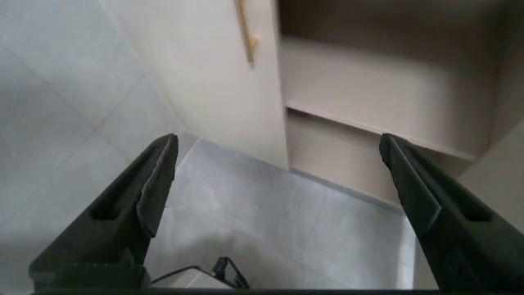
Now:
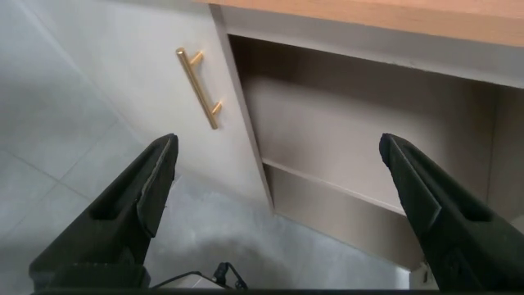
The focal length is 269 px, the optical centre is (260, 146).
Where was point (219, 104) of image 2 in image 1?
[256, 37]
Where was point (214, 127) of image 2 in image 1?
[250, 63]
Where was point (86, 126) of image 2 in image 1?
[120, 78]
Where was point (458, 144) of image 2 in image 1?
[466, 88]
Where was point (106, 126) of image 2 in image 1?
[136, 80]
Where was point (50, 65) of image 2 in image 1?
[93, 13]
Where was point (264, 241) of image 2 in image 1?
[279, 197]
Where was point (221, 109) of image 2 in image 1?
[257, 43]
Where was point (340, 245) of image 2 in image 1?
[350, 199]
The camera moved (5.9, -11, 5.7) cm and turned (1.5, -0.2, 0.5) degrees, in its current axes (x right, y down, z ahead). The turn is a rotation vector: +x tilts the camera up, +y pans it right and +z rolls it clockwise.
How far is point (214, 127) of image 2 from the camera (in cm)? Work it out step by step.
Same point in image 1: (250, 63)
Lens distortion: small
With the camera's turn undone = (250, 63) rotated by (-1.5, 0.2, -0.5) degrees = (250, 71)
Parallax in y = 71 - 127 = -56 px
Pixels from centre = 71 - 146 = -75 px
Depth = (focal length × move down - pixels from centre × move ahead) / parallax = (269 × (-11) - (-75) × 5.7) / (-56) = (-2959 - (-427.5)) / (-56) = -2531.5 / (-56) = 45.2 cm
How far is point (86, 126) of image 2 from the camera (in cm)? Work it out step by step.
Same point in image 1: (120, 78)
Lens distortion: small
With the camera's turn undone = (120, 78) rotated by (-1.5, 0.2, -0.5) degrees = (121, 87)
Parallax in y = 87 - 126 = -39 px
Pixels from centre = 87 - 146 = -59 px
Depth = (focal length × move down - pixels from centre × move ahead) / parallax = (269 × (-11) - (-59) × 5.7) / (-39) = (-2959 - (-336.3)) / (-39) = -2622.7 / (-39) = 67.2 cm
